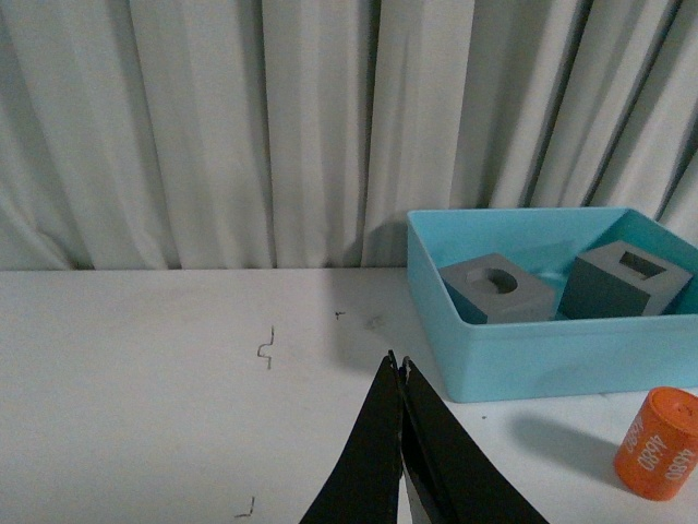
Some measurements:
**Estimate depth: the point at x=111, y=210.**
55.2 cm.

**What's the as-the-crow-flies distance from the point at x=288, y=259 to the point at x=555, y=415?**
37.8 cm.

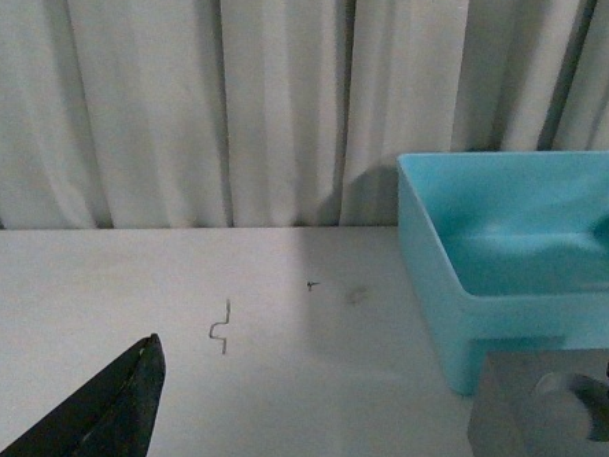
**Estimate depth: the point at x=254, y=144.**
55.6 cm.

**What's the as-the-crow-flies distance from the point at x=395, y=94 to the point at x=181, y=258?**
27.2 cm.

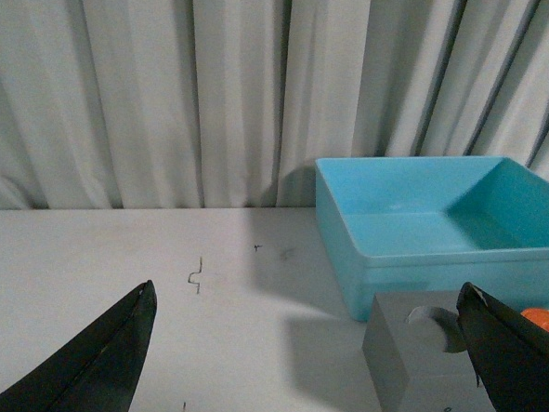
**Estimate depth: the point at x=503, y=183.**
59.3 cm.

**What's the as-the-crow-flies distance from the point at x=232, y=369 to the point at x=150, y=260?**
20.6 cm.

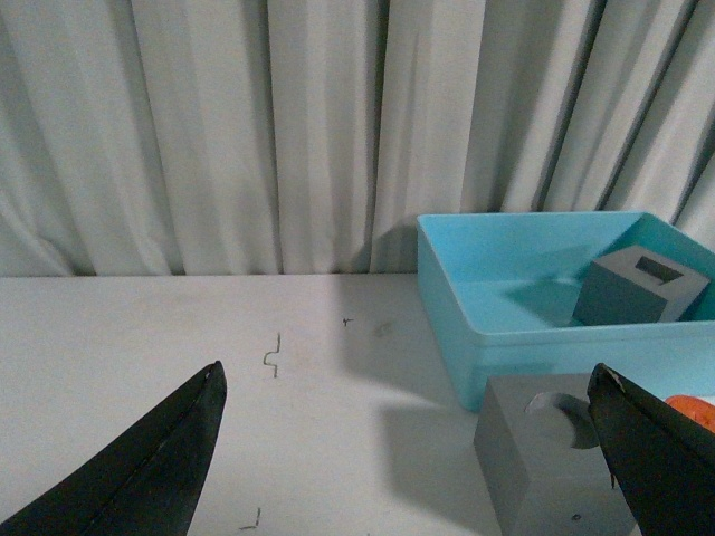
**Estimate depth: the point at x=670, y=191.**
58.1 cm.

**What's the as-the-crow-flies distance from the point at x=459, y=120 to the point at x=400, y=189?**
10.3 cm.

